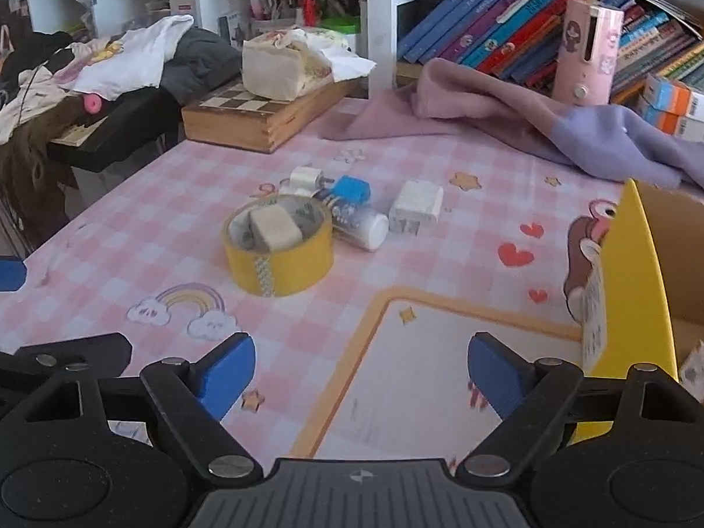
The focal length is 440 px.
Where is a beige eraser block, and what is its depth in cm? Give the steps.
Position in the image: (274, 228)
Endpoints: (252, 233), (295, 223)
Size in the image = √((295 − 252)² + (233 − 223)²) = 44 px
Actual size ≈ 3.6 cm
Depth = focal length × actual size / size in the image = 440 × 3.6 / 44 = 36.0 cm
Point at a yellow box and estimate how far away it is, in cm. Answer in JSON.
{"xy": [682, 275], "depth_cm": 27.9}
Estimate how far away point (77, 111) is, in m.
0.631
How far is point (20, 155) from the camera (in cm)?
60.1
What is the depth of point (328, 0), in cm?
77.7
